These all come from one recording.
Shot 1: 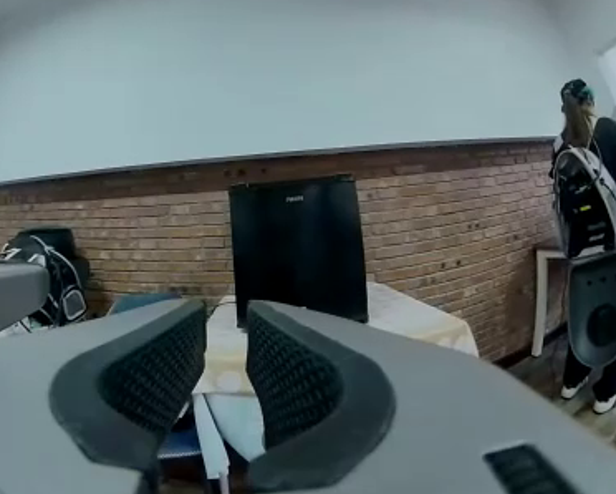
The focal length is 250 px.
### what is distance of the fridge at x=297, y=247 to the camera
0.815 m

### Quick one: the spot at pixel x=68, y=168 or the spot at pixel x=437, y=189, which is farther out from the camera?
The spot at pixel x=437, y=189

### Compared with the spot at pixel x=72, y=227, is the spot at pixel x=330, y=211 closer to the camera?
Yes

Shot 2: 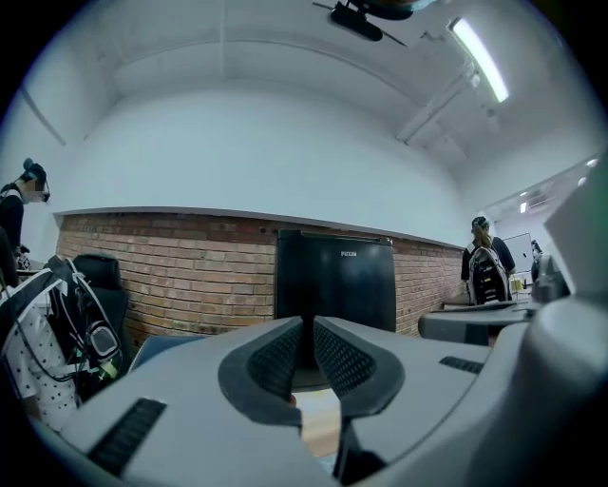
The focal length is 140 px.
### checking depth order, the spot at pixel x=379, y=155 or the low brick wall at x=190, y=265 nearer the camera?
The low brick wall at x=190, y=265

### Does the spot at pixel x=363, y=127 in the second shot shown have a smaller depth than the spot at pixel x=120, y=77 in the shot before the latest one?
No

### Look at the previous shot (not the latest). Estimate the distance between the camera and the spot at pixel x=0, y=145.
0.762 m

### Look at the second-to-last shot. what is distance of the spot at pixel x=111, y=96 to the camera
0.920 m

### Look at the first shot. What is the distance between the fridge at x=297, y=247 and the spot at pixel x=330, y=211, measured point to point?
0.156 m

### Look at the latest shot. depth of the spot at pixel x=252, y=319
0.731 m

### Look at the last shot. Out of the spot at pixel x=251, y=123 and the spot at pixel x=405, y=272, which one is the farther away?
The spot at pixel x=405, y=272

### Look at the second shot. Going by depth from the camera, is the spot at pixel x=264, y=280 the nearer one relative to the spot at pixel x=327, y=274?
No

